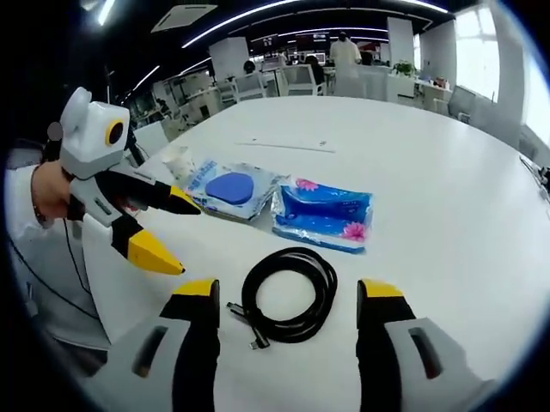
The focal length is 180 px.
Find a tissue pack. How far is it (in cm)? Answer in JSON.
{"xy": [326, 215], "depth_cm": 24.5}
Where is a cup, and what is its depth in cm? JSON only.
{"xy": [179, 159], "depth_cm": 32.0}
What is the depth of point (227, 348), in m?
0.138
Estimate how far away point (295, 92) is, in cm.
229.7
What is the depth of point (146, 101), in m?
3.589
